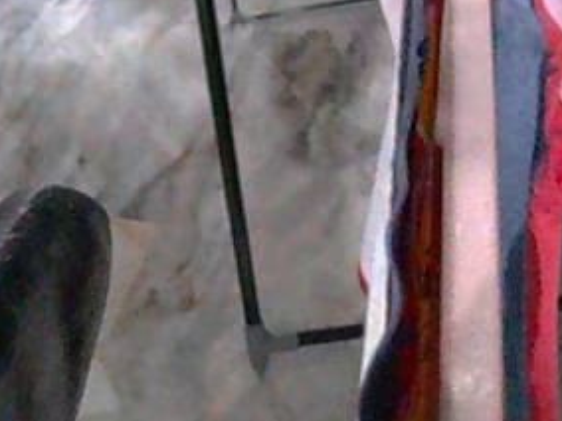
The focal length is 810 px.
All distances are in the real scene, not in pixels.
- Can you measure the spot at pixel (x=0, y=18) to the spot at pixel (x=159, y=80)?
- approx. 12 in
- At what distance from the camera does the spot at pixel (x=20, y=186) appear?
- approx. 40 in
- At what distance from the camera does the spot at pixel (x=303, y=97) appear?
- approx. 42 in
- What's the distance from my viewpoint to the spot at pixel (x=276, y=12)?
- approx. 46 in
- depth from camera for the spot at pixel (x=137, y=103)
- approx. 43 in
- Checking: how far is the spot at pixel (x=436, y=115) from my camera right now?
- approx. 3 in
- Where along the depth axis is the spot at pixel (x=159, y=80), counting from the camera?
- approx. 44 in
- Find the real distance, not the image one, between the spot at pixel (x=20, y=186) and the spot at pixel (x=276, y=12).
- approx. 18 in
